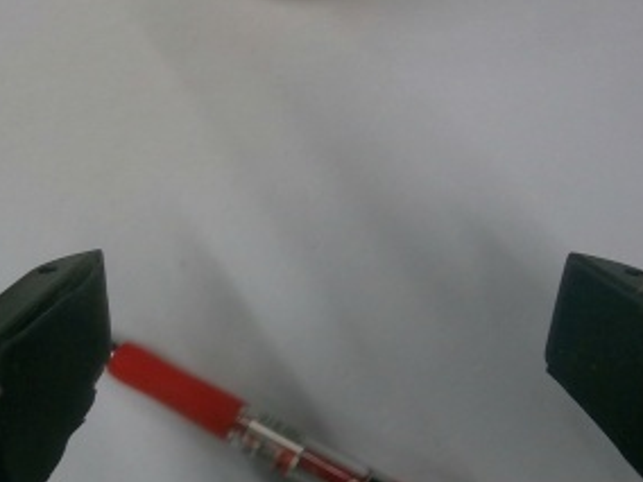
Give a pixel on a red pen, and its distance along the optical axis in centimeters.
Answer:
(275, 442), 13.8 centimeters

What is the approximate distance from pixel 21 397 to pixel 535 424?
13.5 cm

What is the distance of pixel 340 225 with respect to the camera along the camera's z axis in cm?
16.4

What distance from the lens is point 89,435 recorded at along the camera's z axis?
0.443ft

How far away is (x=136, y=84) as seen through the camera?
17.9 centimetres

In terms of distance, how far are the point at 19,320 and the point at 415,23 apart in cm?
18.2

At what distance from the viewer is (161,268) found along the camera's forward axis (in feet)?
0.51

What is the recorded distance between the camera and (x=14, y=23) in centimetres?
18.6

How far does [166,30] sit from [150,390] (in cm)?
13.6

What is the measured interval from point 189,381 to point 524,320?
0.10m

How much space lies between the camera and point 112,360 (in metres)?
0.14

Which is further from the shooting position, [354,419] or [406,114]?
[406,114]

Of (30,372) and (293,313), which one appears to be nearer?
(30,372)

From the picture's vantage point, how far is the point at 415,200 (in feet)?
0.56

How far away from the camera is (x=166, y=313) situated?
149 millimetres

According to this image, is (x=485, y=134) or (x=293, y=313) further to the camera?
(x=485, y=134)

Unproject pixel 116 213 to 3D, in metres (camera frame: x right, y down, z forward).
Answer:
(-0.069, -0.009, 0.160)

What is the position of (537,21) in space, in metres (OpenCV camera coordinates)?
(0.084, -0.085, 0.200)
